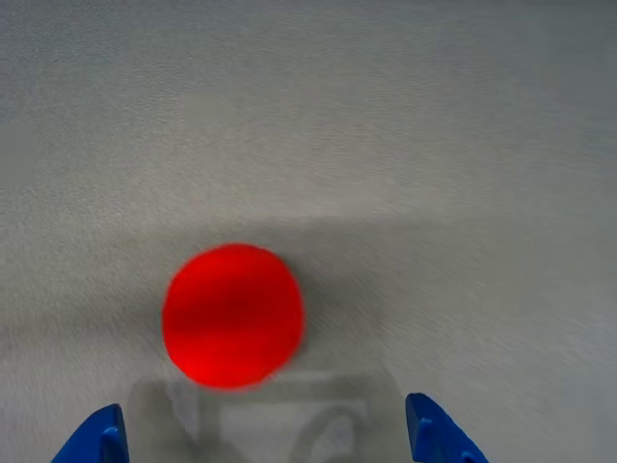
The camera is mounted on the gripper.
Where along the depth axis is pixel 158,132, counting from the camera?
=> About 0.138 metres.
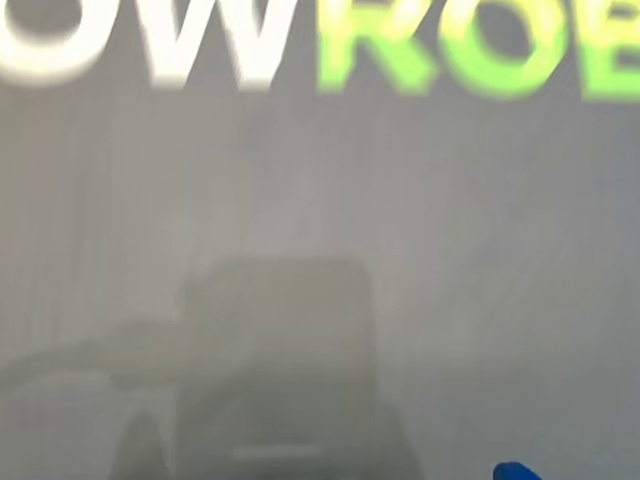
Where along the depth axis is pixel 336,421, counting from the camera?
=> About 0.146 metres.
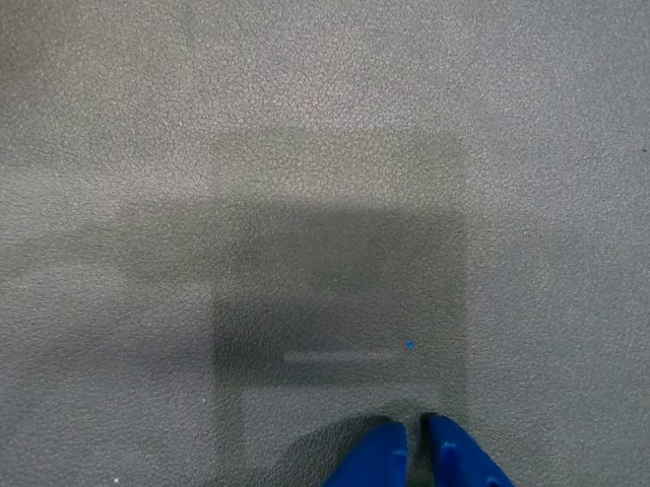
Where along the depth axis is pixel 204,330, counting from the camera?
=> About 0.102 metres.
